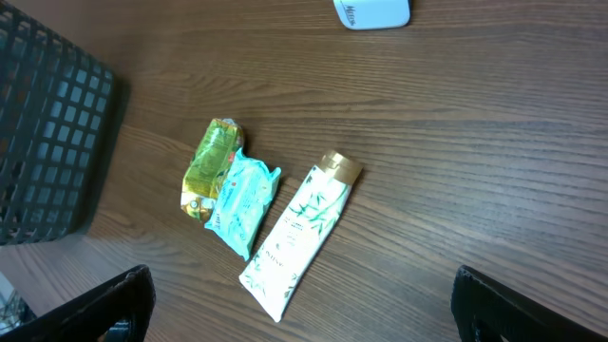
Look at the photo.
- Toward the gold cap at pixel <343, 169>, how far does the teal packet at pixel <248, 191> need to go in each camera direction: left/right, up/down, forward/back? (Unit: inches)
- Right by 4.5 inches; up by 1.1 inches; back by 2.9 inches.
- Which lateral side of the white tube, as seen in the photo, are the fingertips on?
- Right.
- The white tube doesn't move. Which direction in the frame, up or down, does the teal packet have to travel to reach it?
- Down.
